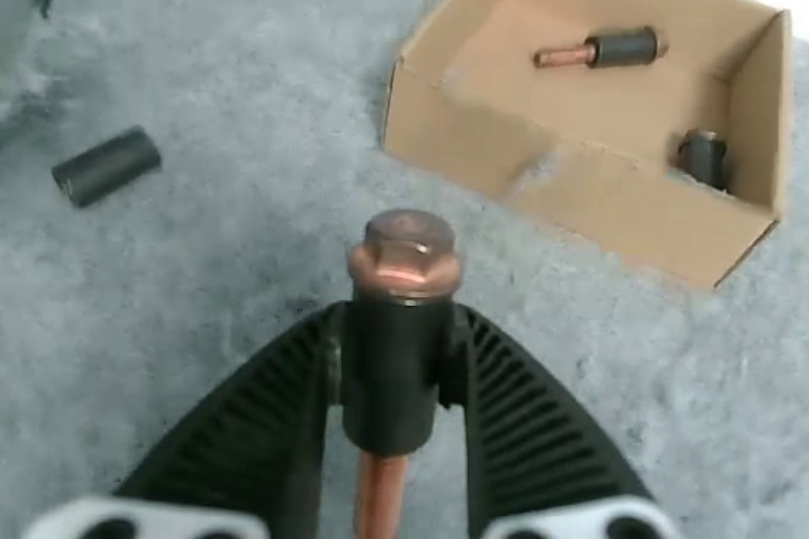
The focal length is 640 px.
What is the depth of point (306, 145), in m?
0.275
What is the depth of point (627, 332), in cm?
24.0
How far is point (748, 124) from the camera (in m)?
0.292
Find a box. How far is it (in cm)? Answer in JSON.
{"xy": [573, 189], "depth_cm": 24.8}
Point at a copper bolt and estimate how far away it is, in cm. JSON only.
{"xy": [403, 256], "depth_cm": 10.8}
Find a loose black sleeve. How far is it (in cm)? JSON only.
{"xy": [107, 165], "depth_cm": 23.8}
